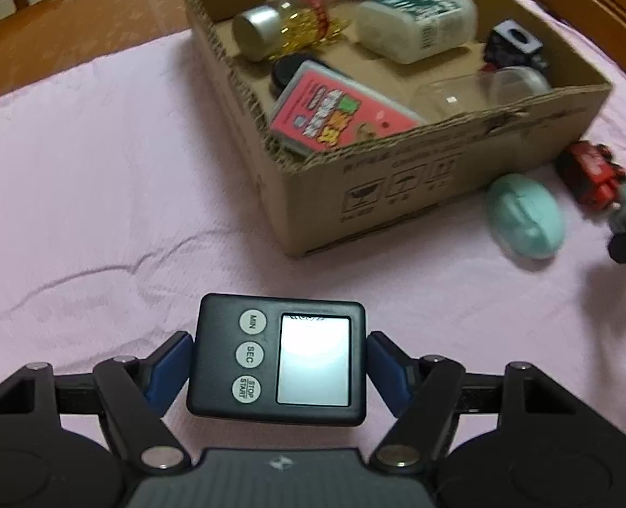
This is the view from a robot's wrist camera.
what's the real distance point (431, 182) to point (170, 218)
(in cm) 14.9
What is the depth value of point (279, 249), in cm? 22.0
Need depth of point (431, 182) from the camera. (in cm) 20.6
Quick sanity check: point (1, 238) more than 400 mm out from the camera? No.
